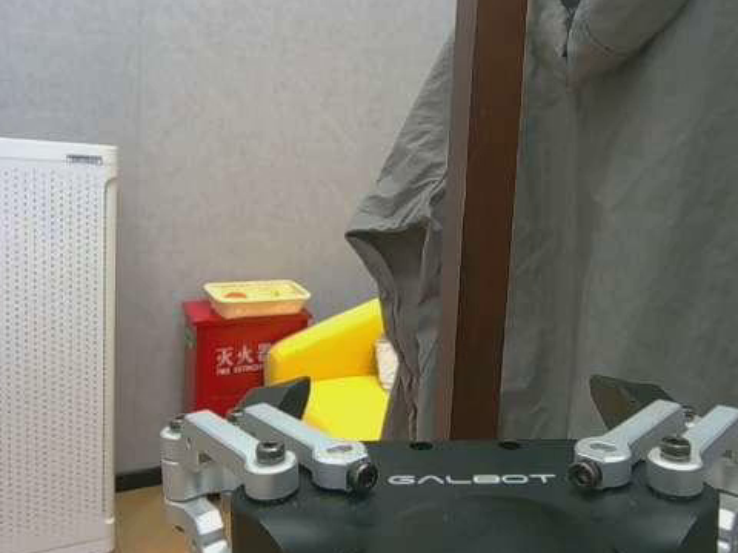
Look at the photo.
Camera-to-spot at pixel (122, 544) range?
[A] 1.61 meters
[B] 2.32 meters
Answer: [A]
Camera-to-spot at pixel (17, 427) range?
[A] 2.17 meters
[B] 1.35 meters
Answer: [B]
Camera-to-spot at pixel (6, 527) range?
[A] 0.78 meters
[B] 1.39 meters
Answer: [B]
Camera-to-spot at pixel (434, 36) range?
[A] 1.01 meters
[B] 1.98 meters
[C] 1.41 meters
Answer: [B]
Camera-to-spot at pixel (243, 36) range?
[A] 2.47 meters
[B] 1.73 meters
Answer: [B]
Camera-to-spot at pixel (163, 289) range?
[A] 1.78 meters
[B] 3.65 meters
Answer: [A]
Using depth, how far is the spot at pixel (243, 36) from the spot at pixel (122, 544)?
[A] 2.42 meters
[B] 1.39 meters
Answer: [B]
